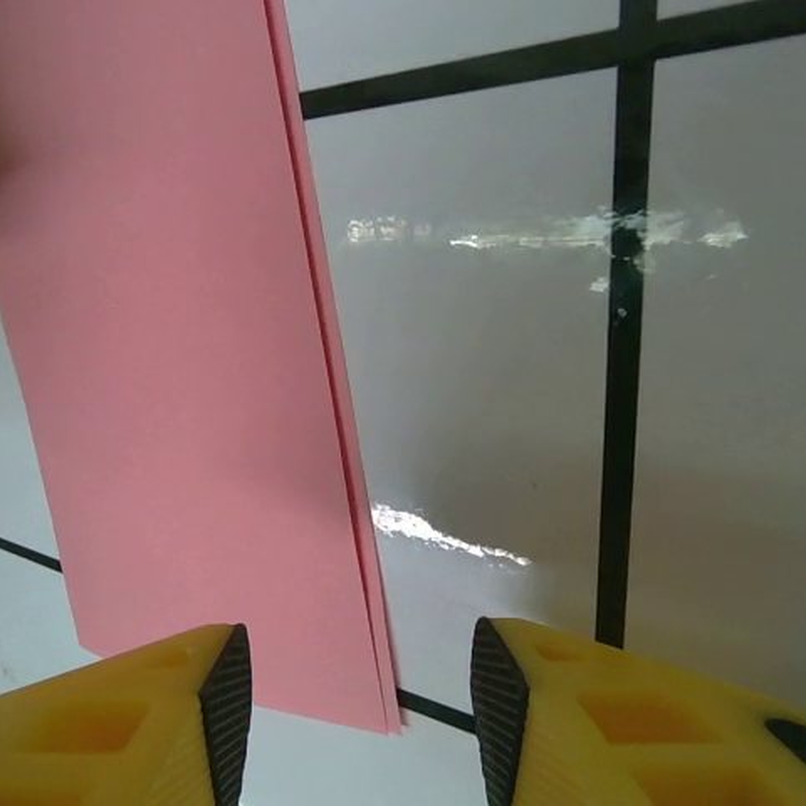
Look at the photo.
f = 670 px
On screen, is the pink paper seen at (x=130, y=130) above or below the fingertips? above
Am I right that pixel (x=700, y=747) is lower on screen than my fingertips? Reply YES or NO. YES
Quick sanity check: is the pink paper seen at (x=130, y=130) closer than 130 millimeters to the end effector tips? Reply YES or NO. YES
